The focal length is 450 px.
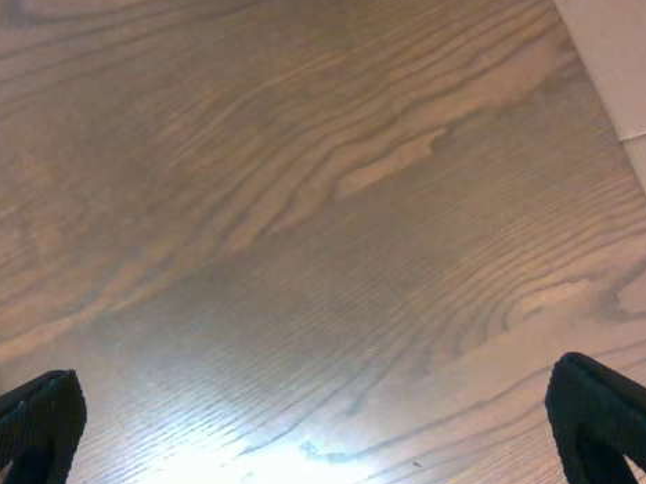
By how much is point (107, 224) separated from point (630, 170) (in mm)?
493

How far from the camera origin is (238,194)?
39.4 cm

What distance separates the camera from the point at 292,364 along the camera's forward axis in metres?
0.40

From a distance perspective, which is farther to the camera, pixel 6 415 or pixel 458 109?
pixel 458 109

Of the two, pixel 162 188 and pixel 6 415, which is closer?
pixel 6 415

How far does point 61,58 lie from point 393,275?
0.35 m

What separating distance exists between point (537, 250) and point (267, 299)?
0.846 feet

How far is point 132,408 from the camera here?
0.38 meters

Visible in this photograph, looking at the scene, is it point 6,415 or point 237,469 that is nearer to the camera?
point 6,415

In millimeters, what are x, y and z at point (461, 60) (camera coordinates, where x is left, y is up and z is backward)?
(-129, 171, -426)

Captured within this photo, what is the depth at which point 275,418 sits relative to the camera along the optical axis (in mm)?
396

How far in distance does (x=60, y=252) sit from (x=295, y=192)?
209 millimetres

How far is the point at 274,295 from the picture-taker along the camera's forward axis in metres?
0.40

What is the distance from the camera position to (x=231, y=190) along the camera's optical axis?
1.289 feet

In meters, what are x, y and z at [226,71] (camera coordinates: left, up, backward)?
(0.086, 0.152, -0.393)

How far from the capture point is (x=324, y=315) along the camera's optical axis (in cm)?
40.4

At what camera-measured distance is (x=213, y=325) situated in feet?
1.28

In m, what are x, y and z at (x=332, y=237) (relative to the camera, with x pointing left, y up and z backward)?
(-0.008, 0.004, -0.406)

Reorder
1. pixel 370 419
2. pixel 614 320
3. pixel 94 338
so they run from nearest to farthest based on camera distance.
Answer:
pixel 94 338 → pixel 370 419 → pixel 614 320

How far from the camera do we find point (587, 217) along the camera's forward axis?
443mm

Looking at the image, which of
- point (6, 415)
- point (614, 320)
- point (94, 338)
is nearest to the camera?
point (6, 415)

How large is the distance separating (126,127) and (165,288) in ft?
0.47

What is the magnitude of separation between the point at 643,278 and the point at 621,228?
5.3 centimetres
